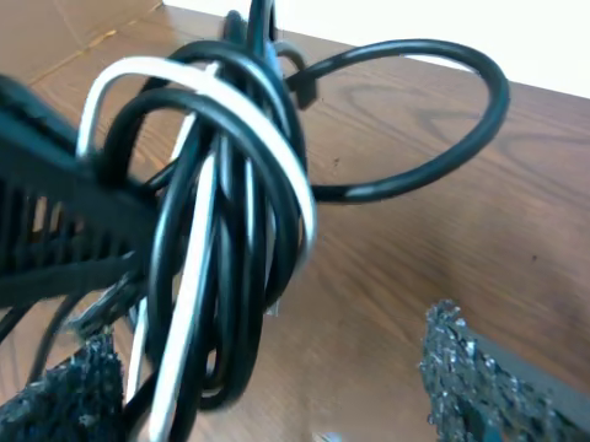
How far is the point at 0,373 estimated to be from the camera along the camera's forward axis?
0.362 meters

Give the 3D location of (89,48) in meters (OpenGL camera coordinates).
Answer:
(-0.443, 0.373, -0.815)

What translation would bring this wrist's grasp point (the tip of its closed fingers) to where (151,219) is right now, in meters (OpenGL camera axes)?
(-0.032, 0.035, -0.016)

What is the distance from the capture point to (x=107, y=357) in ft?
0.285

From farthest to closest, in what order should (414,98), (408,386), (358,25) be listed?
(358,25)
(414,98)
(408,386)

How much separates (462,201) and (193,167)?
35.7 cm

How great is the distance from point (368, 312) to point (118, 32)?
2.702 feet

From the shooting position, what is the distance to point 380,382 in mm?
306

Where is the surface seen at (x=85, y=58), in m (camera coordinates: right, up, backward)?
(-0.434, 0.338, -0.784)

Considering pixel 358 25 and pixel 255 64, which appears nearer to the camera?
pixel 255 64

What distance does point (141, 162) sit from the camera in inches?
20.76

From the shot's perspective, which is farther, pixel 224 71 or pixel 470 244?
pixel 470 244

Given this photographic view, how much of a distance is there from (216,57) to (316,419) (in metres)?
0.276

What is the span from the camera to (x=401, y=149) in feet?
1.493

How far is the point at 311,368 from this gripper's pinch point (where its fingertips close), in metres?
0.242

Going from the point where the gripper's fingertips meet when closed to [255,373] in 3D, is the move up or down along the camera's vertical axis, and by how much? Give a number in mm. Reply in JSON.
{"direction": "down", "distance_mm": 91}

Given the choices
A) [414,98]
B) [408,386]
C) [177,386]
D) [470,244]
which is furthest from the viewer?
[414,98]

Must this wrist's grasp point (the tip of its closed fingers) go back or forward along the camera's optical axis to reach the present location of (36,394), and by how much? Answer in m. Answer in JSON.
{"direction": "back", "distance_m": 0.030}

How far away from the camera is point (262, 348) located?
1.107 feet

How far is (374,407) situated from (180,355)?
252 millimetres

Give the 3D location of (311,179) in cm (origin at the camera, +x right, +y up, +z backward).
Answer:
(1.8, 4.6, -45.2)

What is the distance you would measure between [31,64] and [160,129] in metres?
0.429

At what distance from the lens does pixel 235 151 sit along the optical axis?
8.8 centimetres

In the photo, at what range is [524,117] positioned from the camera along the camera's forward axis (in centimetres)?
45.2

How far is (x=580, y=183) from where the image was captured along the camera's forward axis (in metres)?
0.387

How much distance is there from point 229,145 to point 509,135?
1.416ft

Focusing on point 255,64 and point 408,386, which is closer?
point 255,64
